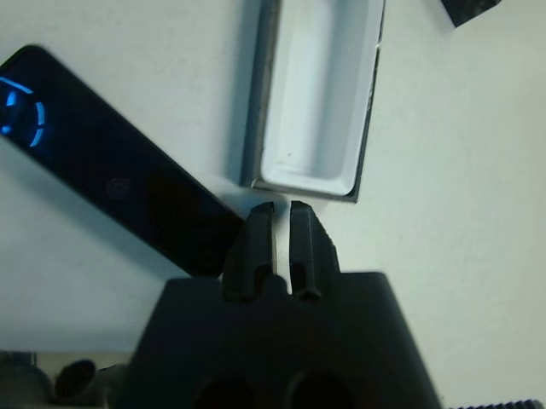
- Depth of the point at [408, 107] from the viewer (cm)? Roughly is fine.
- 14 centimetres.
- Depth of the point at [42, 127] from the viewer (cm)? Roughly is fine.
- 8 centimetres.
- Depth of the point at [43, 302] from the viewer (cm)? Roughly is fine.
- 9 centimetres.
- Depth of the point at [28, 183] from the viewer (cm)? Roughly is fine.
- 8 centimetres.
